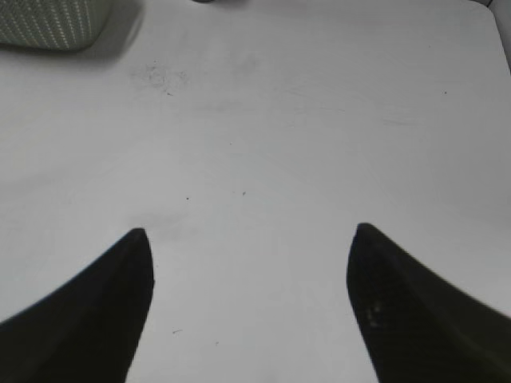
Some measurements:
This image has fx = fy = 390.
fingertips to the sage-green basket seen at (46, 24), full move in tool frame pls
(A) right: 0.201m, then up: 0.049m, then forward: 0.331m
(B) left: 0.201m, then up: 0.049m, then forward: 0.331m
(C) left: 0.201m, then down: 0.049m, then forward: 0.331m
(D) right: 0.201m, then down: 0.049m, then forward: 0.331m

B

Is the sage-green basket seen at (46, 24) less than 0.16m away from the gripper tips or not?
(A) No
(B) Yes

A

